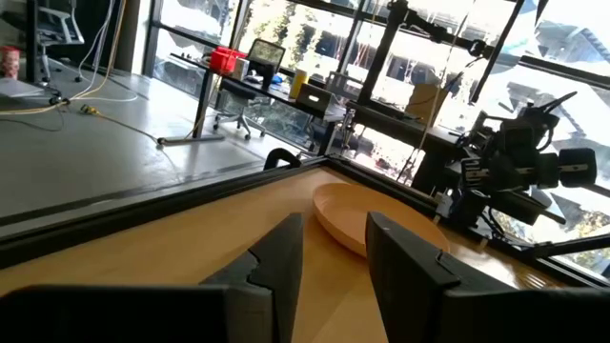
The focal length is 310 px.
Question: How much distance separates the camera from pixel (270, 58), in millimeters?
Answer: 3580 mm

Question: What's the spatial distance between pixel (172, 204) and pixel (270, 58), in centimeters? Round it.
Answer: 348 cm

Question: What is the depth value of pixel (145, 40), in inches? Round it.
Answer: 176 in

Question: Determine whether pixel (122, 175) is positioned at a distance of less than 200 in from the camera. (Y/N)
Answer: Y

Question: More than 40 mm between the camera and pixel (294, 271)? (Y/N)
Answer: Y

